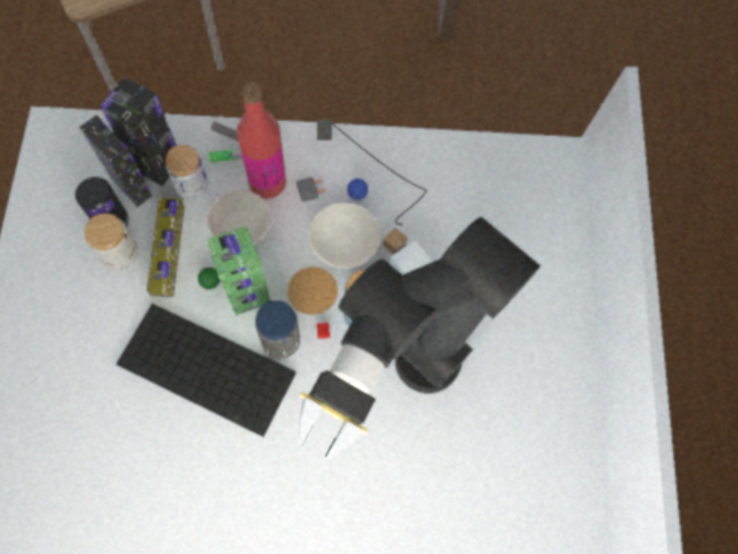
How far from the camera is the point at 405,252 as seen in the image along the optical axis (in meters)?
1.281

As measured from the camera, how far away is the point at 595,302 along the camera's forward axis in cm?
132.3

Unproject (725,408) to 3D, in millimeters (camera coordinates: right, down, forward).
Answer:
(1086, 402, 2171)

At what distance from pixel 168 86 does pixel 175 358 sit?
5.083ft

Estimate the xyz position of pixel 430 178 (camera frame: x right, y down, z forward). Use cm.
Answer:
(12.3, -19.6, 140.2)

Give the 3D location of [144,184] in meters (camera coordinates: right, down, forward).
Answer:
(-0.429, -0.176, 1.307)

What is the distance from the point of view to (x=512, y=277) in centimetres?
85.5

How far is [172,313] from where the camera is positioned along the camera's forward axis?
4.141 ft

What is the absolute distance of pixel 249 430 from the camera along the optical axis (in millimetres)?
1201

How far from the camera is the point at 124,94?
1.178m

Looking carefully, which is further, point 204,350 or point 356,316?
point 204,350

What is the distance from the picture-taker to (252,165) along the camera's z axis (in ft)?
4.102

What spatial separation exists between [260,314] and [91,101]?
168.0 cm

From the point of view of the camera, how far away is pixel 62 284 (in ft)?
4.213

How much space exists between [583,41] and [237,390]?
2048mm

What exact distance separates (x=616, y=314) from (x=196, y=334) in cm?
74.0

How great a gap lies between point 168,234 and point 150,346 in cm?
21.4

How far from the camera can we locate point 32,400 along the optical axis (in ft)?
3.952

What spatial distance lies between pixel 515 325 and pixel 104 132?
816mm
